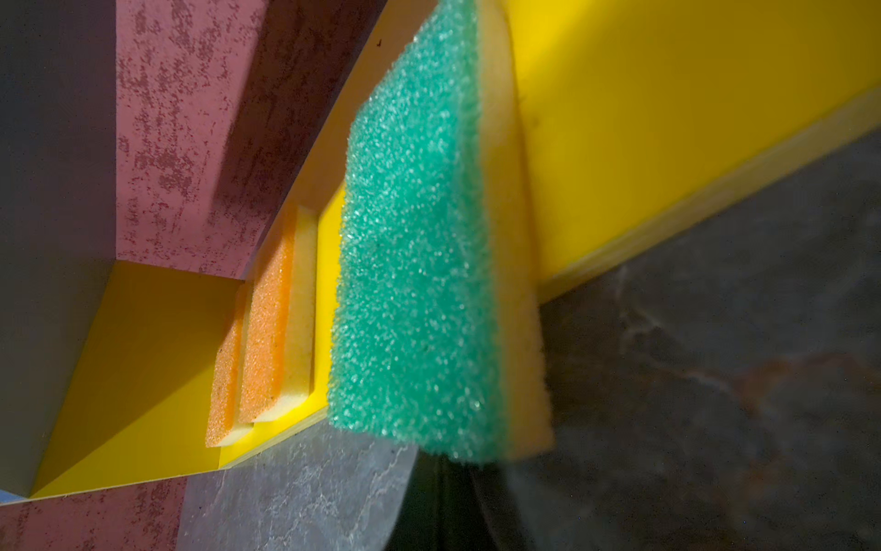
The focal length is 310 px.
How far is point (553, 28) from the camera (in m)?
0.086
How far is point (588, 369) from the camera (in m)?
0.074
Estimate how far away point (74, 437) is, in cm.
25.8
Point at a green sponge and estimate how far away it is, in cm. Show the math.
Pixel: (419, 262)
Edge pixels: (405, 47), (443, 454)
Apparent span = sqrt((443 - 405)^2 + (454 - 47)^2) = 409 px
Actual span ≈ 11.9 cm
Depth = focal length * actual span / apparent span = 310 * 11.9 / 409 = 9.0 cm
